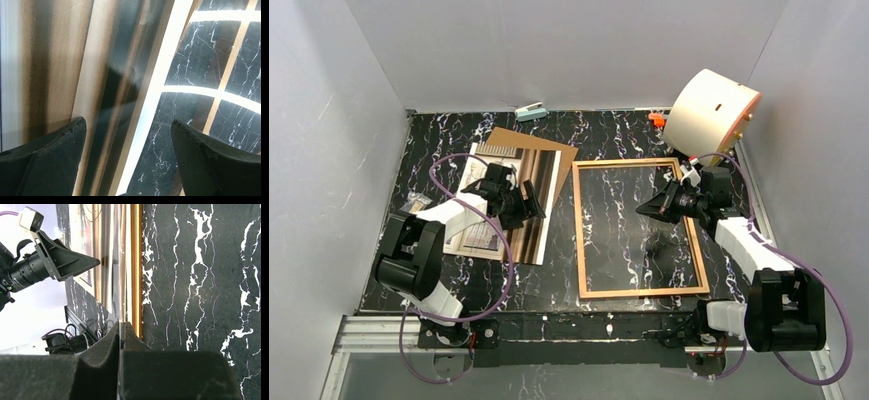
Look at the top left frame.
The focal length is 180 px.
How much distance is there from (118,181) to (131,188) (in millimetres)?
41

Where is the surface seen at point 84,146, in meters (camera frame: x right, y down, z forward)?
(-0.042, 0.045, 0.161)

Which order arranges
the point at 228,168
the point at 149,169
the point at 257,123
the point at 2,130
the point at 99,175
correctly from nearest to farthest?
the point at 228,168 < the point at 2,130 < the point at 99,175 < the point at 149,169 < the point at 257,123

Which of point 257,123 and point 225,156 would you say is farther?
point 257,123

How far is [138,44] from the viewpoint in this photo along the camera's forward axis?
0.141 meters

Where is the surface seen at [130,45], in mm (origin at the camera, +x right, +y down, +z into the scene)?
(0, -41, 139)

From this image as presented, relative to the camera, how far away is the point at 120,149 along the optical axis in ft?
0.611

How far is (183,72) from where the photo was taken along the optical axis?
0.621 feet

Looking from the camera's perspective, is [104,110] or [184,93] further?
[184,93]

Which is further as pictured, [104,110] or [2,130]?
[104,110]

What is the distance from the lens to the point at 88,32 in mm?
119

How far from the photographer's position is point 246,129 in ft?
1.164

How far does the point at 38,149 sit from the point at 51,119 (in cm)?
5.7

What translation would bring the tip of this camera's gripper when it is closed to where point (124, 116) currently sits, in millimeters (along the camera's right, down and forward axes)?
(-3, -2, 19)

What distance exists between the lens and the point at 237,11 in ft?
0.621

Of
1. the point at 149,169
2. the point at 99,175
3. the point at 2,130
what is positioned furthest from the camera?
the point at 149,169

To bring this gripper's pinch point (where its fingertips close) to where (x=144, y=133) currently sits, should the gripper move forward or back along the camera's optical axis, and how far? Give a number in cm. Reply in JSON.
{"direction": "forward", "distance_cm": 4.4}

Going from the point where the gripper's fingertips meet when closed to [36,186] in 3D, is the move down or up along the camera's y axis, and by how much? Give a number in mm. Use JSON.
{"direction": "down", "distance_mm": 17}

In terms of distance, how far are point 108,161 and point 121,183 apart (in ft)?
0.166

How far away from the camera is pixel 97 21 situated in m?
0.119

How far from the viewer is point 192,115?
23.5 cm

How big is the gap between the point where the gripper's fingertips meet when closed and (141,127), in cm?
4.1

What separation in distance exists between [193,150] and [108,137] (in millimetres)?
95

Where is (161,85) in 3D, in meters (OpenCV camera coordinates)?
(0.030, -0.012, 0.172)

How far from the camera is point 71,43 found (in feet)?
0.383

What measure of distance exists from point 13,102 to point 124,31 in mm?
91

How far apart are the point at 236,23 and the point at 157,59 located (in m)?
0.116
